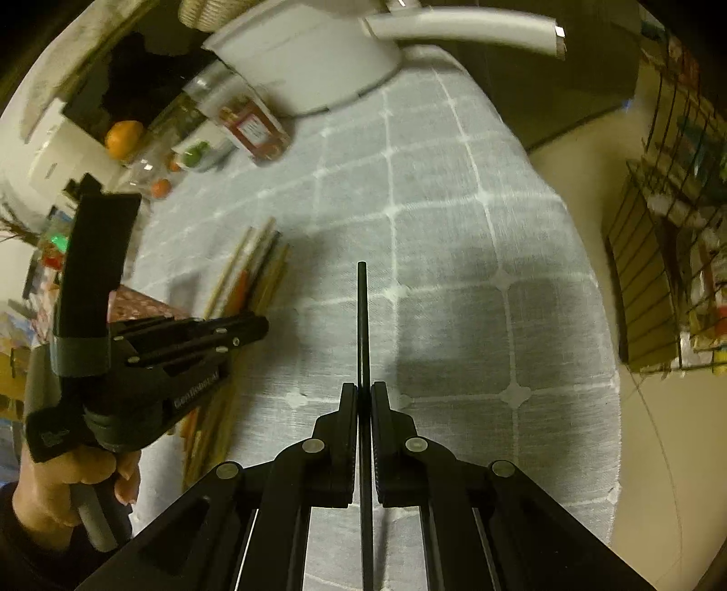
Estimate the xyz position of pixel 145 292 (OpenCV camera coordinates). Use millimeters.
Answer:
(-333, -41, 325)

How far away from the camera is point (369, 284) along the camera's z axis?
0.20 m

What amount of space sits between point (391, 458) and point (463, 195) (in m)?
0.19

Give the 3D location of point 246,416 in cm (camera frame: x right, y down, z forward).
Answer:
(-9.5, 7.8, 20.1)

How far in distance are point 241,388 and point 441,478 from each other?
0.630ft

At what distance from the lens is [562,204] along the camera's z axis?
16.0 cm

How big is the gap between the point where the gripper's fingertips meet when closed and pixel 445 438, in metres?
0.06

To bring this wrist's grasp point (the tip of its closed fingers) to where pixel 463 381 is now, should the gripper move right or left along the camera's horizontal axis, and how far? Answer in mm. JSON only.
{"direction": "right", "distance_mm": 56}

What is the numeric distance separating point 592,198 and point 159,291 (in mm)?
845

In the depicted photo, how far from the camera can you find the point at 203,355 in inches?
4.88

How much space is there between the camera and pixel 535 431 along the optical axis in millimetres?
128

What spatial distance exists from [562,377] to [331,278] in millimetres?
173

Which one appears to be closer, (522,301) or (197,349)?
(197,349)

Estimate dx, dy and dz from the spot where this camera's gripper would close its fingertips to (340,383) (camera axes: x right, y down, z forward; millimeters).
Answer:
(-18, 6, 53)

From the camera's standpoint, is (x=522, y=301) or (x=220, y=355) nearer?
(x=220, y=355)

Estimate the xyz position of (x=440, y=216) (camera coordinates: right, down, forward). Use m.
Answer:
(0.055, -0.075, 0.190)

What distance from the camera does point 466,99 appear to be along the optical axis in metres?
0.21

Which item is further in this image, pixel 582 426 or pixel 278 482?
pixel 582 426

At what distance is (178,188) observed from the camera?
0.39 meters

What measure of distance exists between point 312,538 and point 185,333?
0.17 metres

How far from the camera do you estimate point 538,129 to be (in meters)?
0.45

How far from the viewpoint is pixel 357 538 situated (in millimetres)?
143

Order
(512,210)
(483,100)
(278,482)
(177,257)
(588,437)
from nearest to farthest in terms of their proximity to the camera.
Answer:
(278,482), (588,437), (512,210), (483,100), (177,257)

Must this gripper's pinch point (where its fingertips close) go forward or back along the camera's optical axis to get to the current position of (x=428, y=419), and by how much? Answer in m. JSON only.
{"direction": "forward", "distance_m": 0.026}

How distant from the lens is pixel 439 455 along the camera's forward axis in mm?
72

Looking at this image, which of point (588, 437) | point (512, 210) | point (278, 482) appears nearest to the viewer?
point (278, 482)
